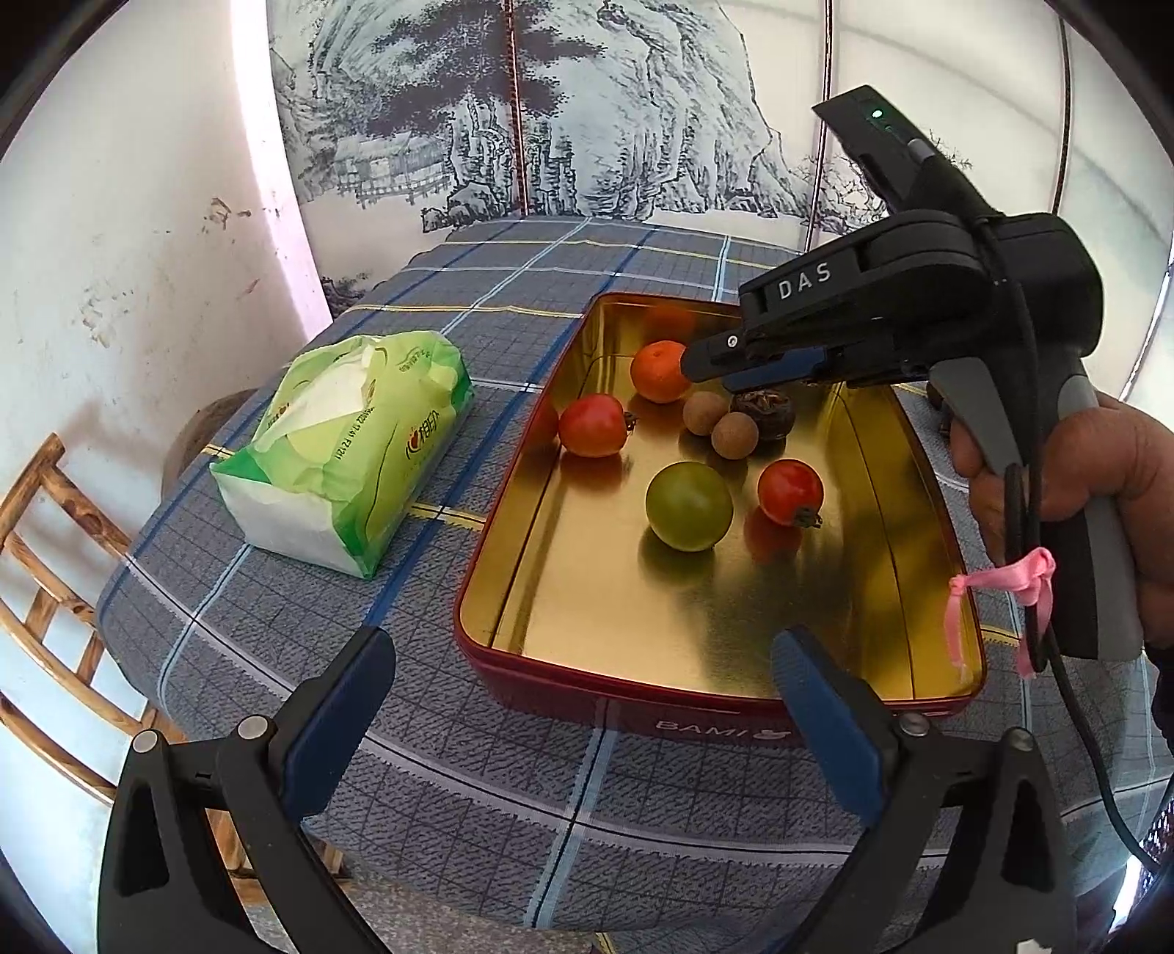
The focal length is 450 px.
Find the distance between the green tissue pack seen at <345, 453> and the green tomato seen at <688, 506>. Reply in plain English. Best guess: 13.9 cm.
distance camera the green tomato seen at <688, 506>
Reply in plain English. Its depth is about 17.3 cm.
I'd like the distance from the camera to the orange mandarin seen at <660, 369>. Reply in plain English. About 24.4 cm.
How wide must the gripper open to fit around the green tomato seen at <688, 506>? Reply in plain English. About 3.6 cm.
